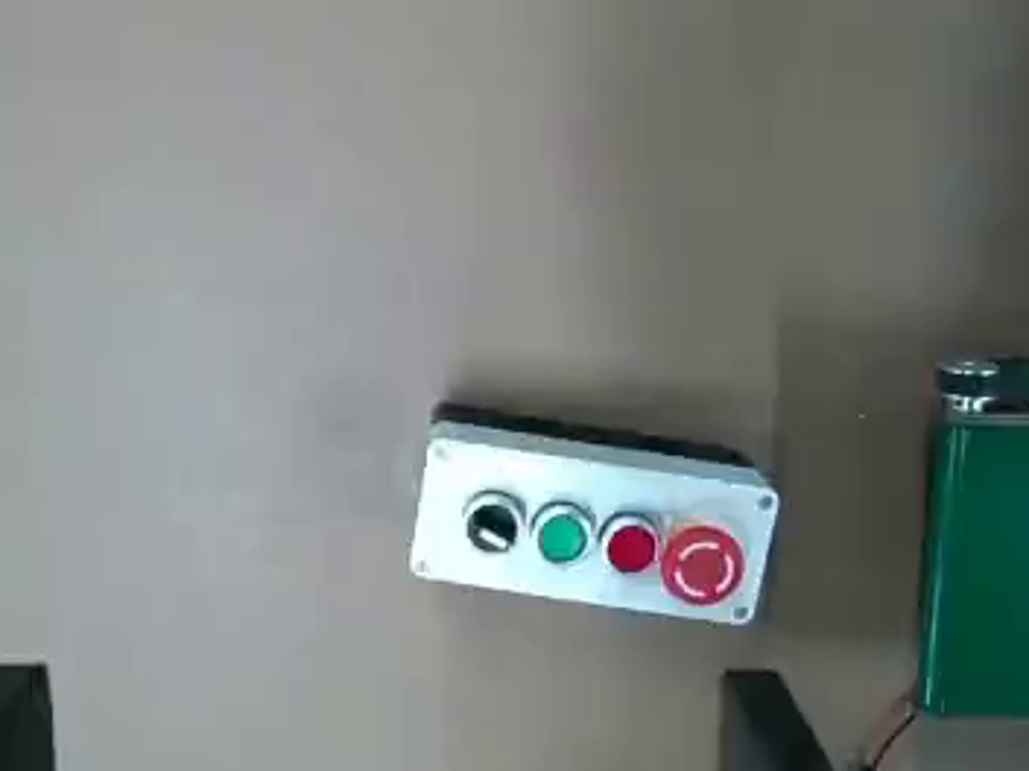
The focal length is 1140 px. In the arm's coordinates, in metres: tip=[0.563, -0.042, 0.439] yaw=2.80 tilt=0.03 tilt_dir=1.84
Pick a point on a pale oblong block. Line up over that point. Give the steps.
Pale oblong block: at (591, 521)
Going straight down, the gripper lands at: (439, 289)
Gap right in the image ≈ 0.073 m
Gap up in the image ≈ -0.104 m
Image right, in the arm's axes = (cos(yaw), sin(yaw)) = (cos(2.80), sin(2.80)) = (-0.942, 0.335)
Image up, in the arm's axes = (-sin(yaw), cos(yaw)) = (-0.335, -0.942)
Move = gap right × image right + gap up × image up = 0.073 × (-0.942, 0.335) + (-0.104) × (-0.335, -0.942) = (-0.034, 0.122) m
Target = tip + move = (0.563, -0.042) + (-0.034, 0.122) = (0.529, 0.080) m
Distance to move = √((-0.034)² + 0.122²) = 0.127 m
Lined up to begin with (within 0.02 m)? 0.127 ≥ 0.02, so no
